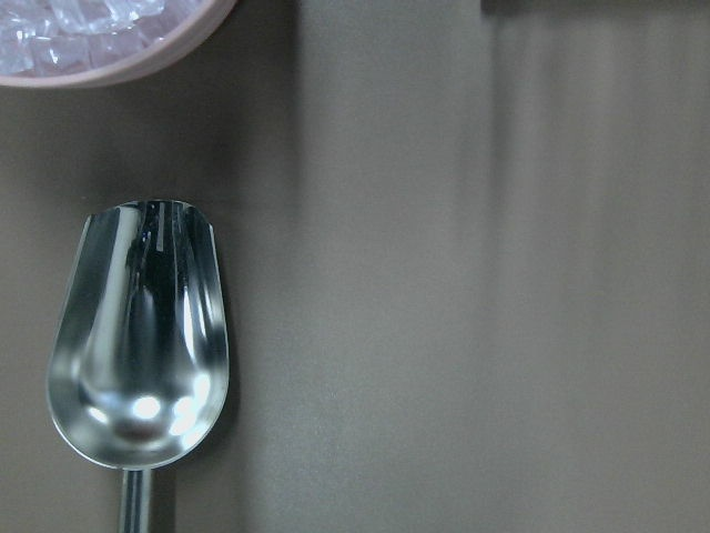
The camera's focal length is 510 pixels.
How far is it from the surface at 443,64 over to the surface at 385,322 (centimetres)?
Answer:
16.1 cm
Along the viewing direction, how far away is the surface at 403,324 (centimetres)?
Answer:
32.6 cm
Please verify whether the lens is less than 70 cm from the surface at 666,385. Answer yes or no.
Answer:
yes
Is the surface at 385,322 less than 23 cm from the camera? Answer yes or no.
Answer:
no
